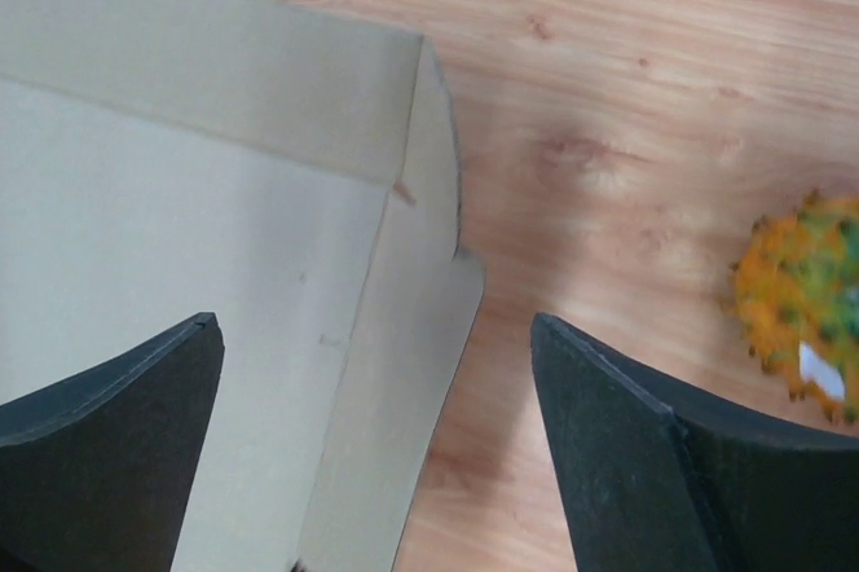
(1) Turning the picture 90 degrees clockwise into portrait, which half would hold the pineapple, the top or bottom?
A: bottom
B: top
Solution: A
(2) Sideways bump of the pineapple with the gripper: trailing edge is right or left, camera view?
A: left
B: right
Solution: A
